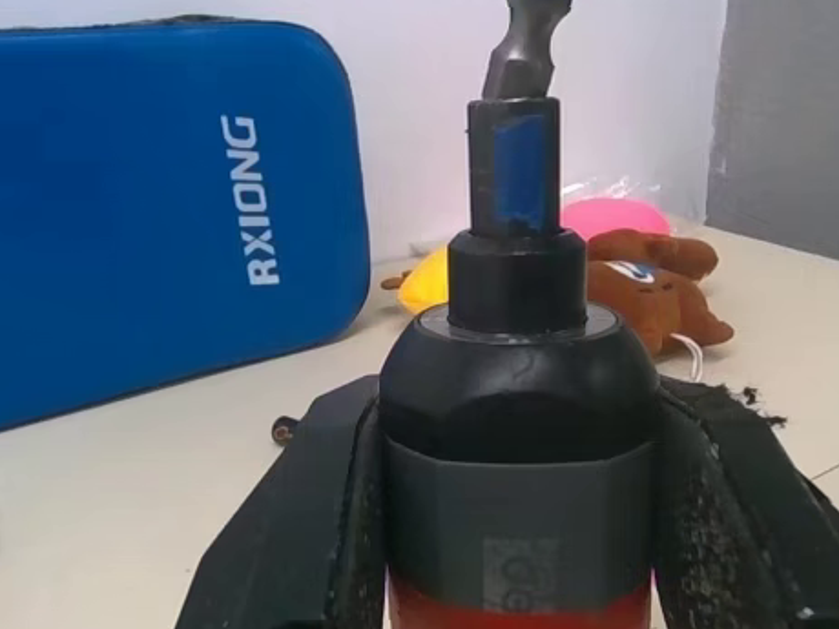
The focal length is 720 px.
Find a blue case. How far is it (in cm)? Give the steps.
Location: (185, 247)
Opposite edges: (100, 28), (120, 396)
Size in the image = √((120 − 100)² + (396 − 28)²) = 369 px
True size ≈ 19.5 cm
Distance from the camera = focal length × true size ÷ size in the image = 720 × 19.5 ÷ 369 = 38.0 cm
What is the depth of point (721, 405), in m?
0.082
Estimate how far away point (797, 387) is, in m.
0.394
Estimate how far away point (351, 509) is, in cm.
7.1
